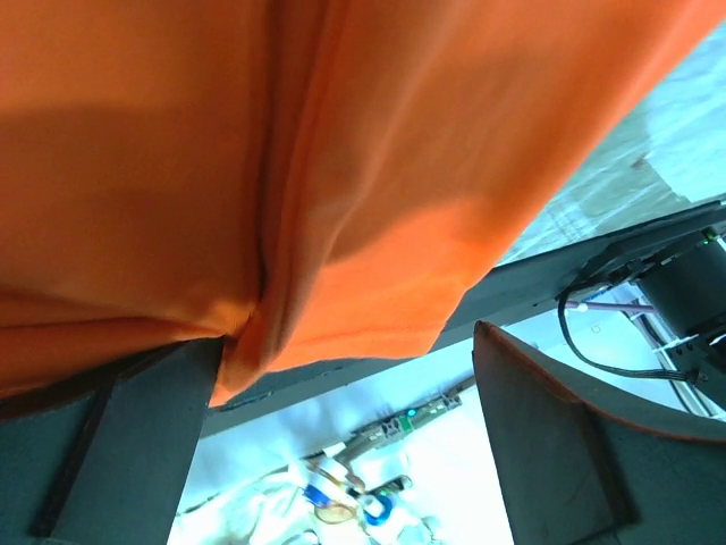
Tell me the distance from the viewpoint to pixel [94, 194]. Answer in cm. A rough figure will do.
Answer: 7 cm
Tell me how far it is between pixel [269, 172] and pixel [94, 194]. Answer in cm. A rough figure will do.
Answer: 3 cm
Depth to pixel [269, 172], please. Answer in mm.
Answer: 88 mm
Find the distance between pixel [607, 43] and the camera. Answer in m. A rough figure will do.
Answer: 0.10 m
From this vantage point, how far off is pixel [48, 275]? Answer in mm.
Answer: 78 mm
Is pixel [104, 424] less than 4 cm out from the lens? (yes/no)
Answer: no
